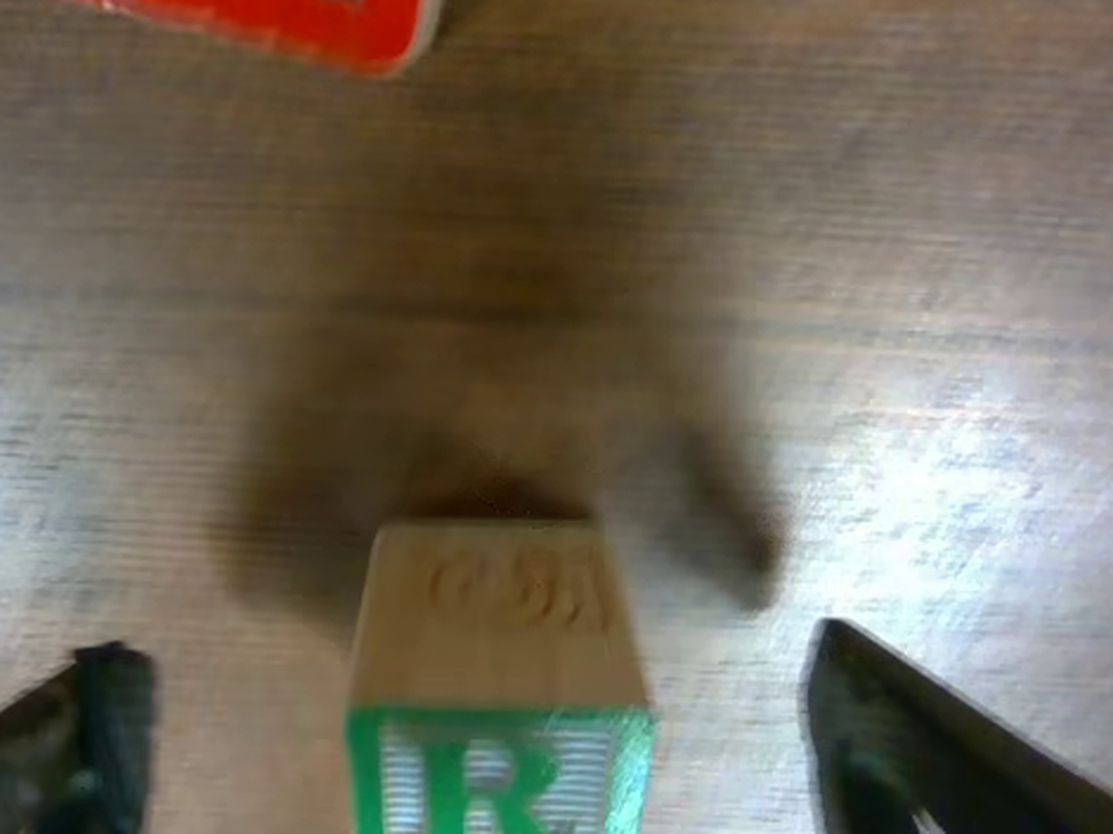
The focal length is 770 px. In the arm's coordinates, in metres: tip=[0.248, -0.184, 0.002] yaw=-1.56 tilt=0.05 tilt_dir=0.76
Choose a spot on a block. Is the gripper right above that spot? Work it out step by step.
Block: at (497, 693)
Going straight down, the gripper lands at: (447, 681)
Offset right in the image ≈ 0.005 m
Offset up in the image ≈ 0.014 m
Image right, in the arm's axes = (cos(yaw), sin(yaw)) = (cos(-1.56), sin(-1.56)) = (0.011, -1.000)
Image up, in the arm's axes = (-sin(yaw), cos(yaw)) = (1.000, 0.011)
Move = offset right · image right + offset up · image up = 0.005 · (0.011, -1.000) + 0.014 · (1.000, 0.011) = (0.014, -0.005) m
New position = tip + move = (0.248, -0.184) + (0.014, -0.005) = (0.262, -0.189) m
Length of the move = √(0.014² + (-0.005)²) = 0.015 m
Lined up (within 0.02 m)? 0.015 < 0.02, so yes
